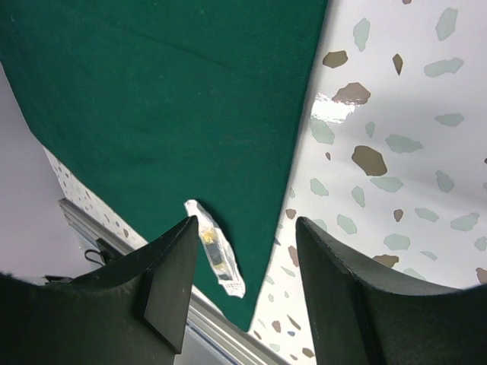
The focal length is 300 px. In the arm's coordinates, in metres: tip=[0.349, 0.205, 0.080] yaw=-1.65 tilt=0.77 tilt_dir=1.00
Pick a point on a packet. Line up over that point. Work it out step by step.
Packet: pixel (214, 255)
Spot straight below the gripper: (317, 172)
Offset right in the picture ≈ -0.102 m
Offset up in the picture ≈ -0.132 m
Picture right, in the arm's axes = (cos(yaw), sin(yaw)) = (cos(-1.65), sin(-1.65)) = (-0.079, -0.997)
Picture up, in the arm's axes = (-sin(yaw), cos(yaw)) = (0.997, -0.079)
Move = offset right × picture right + offset up × picture up = -0.102 × (-0.079, -0.997) + (-0.132) × (0.997, -0.079) = (-0.124, 0.112) m
Target = tip + move = (0.349, 0.205) + (-0.124, 0.112) = (0.225, 0.317) m
Distance to move = √((-0.124)² + 0.112²) = 0.167 m
Lined up before the move (within 0.02 m)? 0.167 ≥ 0.02, so no
